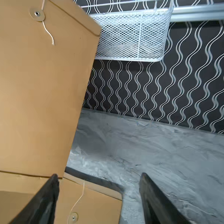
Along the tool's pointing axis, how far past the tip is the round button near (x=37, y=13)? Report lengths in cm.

17.7 cm.

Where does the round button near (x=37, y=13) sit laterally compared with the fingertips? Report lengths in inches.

4.0 in to the left.

